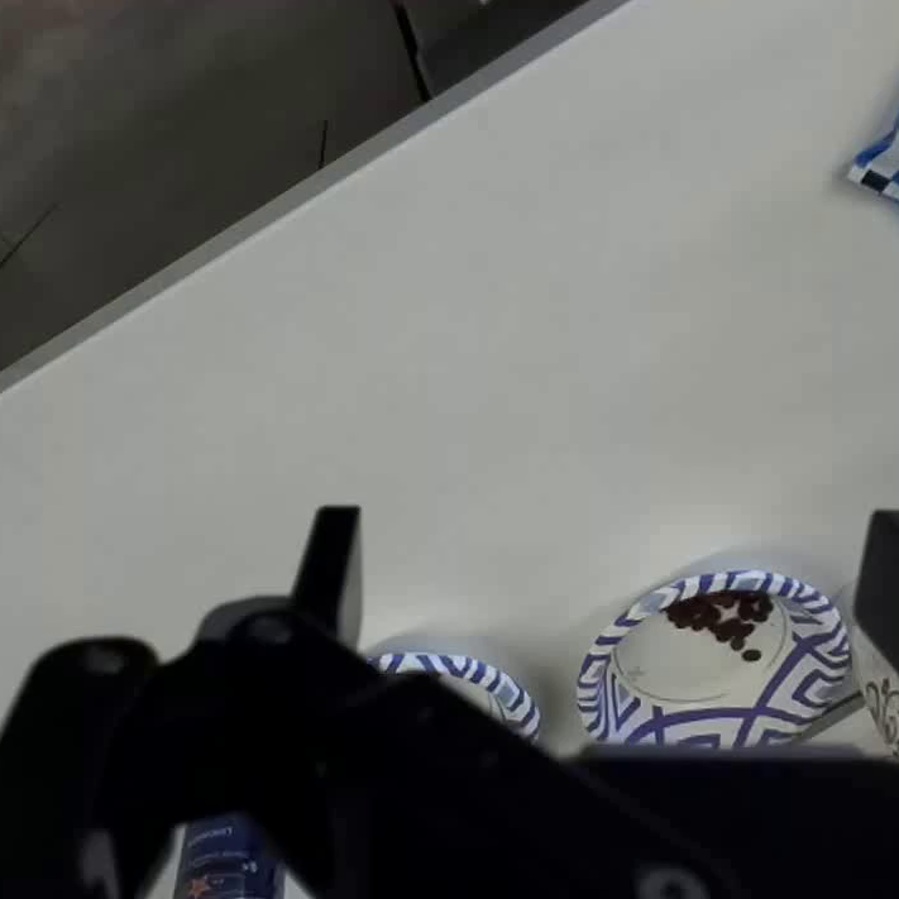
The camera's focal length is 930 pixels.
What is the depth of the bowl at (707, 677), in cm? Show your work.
True size ~ 14.7 cm
Edge pixels: (583, 659), (850, 659)
Apparent size = 850 - 583 = 267 px
Depth = focal length * true size / apparent size = 930 * 14.7 / 267 = 51.2 cm
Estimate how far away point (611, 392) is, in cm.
45.3
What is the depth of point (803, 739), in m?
0.58
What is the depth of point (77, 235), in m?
1.28
